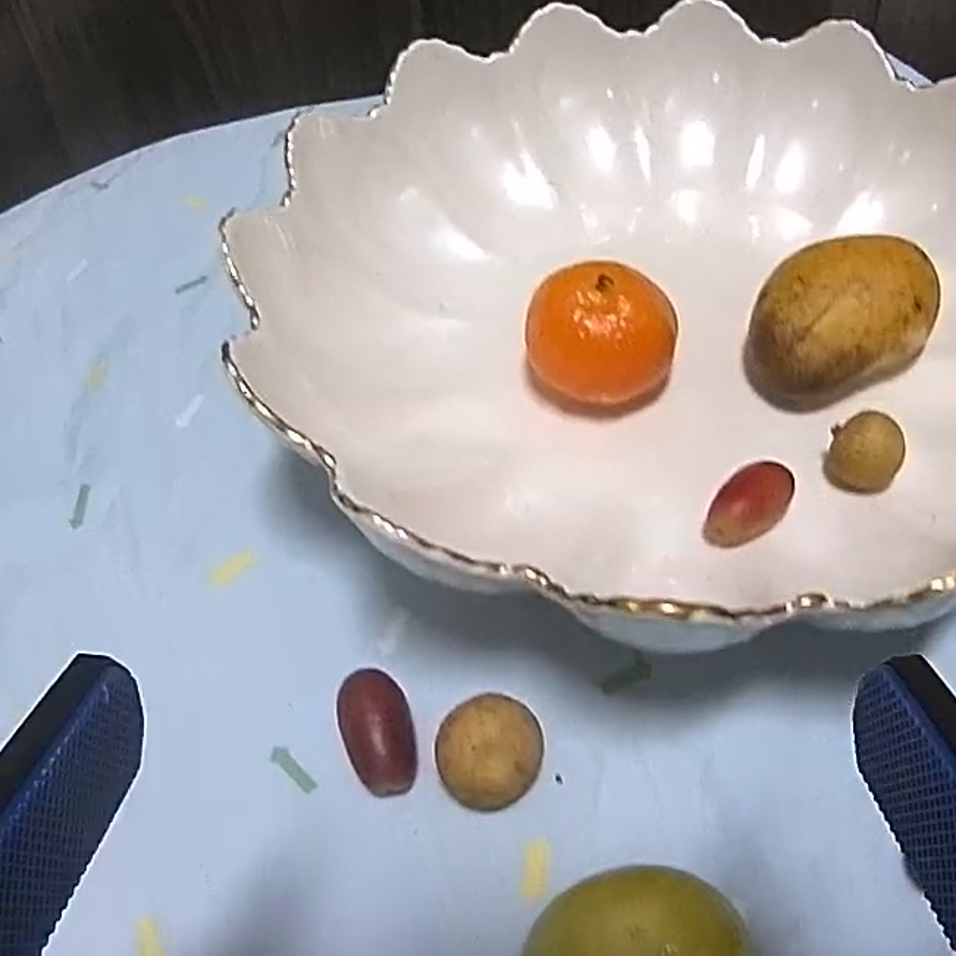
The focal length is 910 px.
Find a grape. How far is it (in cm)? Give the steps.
Pixel: (749, 502)
Edge pixels: (710, 544), (786, 468)
Size in pixels = sqrt((786 - 710)**2 + (544 - 468)**2) = 107 px
Physical size ~ 3.0 cm
Distance from the camera = focal length * physical size / size in pixels = 910 * 3.0 / 107 = 25.5 cm
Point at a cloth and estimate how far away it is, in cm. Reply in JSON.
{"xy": [40, 441], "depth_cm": 29.5}
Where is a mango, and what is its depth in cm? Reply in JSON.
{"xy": [840, 316], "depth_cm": 26.0}
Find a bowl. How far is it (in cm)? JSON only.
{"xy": [361, 234], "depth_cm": 30.8}
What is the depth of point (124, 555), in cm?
26.1
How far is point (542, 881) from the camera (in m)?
0.192
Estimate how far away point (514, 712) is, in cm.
20.4
